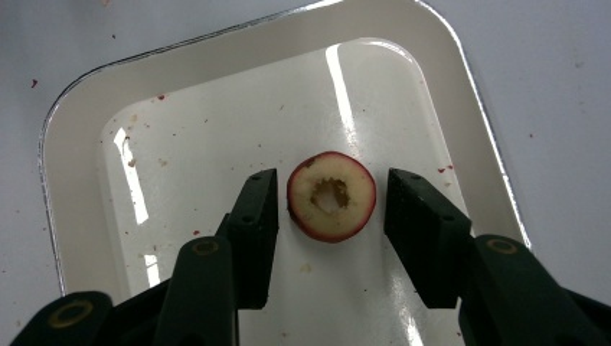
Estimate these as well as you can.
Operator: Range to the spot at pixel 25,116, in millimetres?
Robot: About 131 millimeters.
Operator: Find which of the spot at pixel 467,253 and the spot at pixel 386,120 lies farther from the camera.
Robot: The spot at pixel 386,120.
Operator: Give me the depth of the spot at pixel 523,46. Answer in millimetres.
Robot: About 120 millimeters.
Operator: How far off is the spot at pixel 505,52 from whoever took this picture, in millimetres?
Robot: About 121 millimeters.
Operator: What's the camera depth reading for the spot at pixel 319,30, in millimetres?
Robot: About 117 millimeters.
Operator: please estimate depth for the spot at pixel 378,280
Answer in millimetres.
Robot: About 113 millimeters.
